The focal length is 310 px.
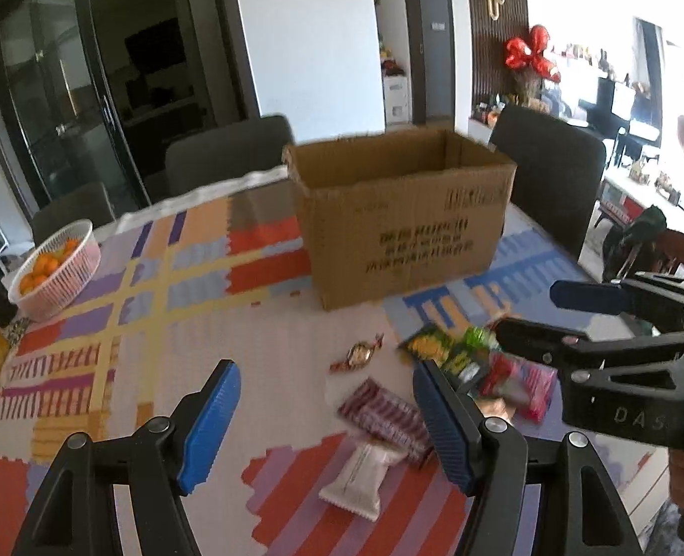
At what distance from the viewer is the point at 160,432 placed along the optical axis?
0.212 ft

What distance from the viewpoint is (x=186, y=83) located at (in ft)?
8.162

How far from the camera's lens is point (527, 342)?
121 millimetres

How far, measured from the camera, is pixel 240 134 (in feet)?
2.408

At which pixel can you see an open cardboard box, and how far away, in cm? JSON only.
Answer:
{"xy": [400, 221], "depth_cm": 28.7}

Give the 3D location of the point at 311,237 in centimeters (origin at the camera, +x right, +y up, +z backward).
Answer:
(-2.8, 3.7, -28.0)

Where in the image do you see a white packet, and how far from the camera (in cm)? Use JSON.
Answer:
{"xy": [362, 469], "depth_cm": 19.9}

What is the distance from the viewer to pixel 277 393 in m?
0.280

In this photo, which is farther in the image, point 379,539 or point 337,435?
point 337,435

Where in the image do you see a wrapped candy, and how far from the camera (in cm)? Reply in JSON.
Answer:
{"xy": [358, 354], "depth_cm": 28.9}

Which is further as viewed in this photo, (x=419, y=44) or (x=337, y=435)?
(x=419, y=44)

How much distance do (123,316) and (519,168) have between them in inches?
38.55

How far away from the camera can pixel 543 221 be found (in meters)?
0.699

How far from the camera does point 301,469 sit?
0.223m

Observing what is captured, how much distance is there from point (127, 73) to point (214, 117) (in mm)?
2323

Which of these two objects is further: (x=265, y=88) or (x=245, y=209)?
(x=265, y=88)

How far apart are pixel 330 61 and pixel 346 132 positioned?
1.234 feet

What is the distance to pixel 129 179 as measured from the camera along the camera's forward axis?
130.1 cm

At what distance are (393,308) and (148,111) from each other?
3.592m

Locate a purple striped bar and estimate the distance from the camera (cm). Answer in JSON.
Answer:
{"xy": [382, 418], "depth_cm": 24.6}

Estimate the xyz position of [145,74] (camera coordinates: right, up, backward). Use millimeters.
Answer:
(-2102, 2261, -2285)
